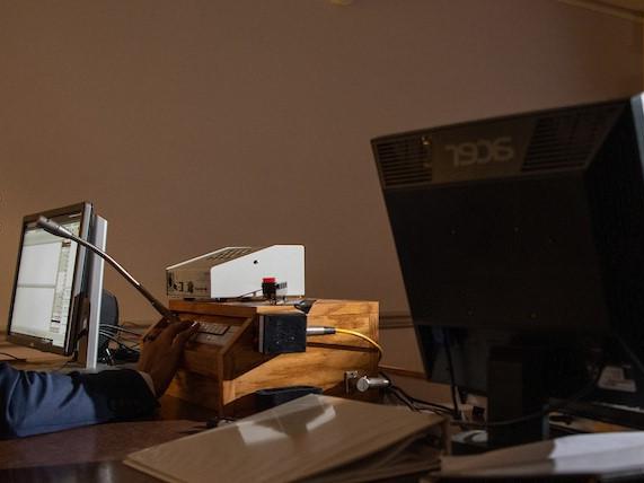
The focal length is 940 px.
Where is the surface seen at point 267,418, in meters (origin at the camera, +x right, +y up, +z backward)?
(-0.07, -0.23, -1.28)

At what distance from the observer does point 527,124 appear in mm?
936

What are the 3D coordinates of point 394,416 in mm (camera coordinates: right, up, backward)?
(85, -206, -1110)

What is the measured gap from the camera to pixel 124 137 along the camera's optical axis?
364 centimetres

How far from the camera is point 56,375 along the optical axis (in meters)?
1.70

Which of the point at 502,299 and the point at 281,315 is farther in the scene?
the point at 281,315

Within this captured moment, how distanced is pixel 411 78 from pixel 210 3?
0.99m

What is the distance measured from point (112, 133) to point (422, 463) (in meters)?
2.78

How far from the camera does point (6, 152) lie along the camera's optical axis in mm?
3431

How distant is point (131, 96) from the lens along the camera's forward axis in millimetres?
3643

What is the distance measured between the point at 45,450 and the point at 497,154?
2.85ft

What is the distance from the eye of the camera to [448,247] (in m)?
1.06

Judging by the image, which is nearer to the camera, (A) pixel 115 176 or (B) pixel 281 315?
(B) pixel 281 315

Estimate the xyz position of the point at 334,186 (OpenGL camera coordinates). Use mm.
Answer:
(56, 236, -4109)

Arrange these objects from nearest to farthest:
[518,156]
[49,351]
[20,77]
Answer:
[518,156] < [49,351] < [20,77]

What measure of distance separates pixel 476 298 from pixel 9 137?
8.97 feet

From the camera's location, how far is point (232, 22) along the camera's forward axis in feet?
12.6

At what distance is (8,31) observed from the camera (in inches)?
136

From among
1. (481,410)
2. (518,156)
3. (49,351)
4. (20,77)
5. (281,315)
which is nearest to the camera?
(518,156)

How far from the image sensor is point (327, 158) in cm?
408

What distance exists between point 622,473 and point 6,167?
3044 mm

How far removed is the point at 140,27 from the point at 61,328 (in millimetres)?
1760

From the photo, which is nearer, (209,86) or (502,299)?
(502,299)
